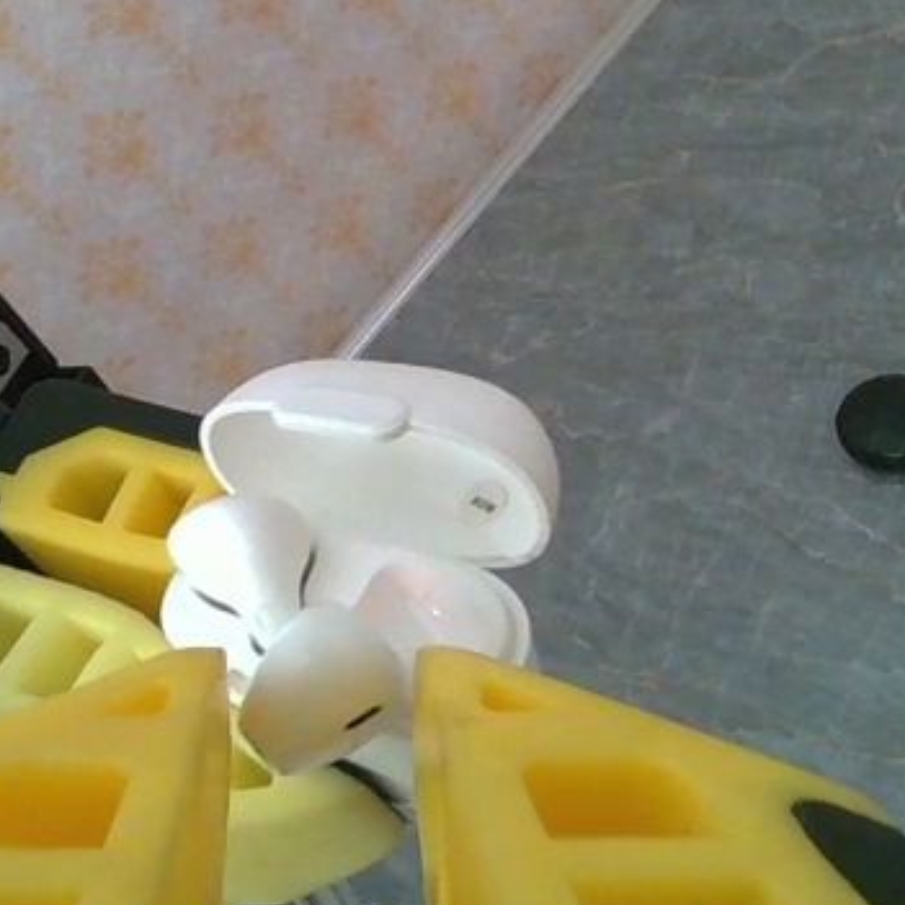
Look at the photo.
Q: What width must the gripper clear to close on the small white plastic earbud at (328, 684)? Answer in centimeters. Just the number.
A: 1.7
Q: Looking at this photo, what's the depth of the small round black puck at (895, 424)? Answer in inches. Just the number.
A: 18.5
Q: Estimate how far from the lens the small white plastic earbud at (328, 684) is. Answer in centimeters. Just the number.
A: 10.0
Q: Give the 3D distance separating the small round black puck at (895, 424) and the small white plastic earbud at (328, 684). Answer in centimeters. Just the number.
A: 45.7
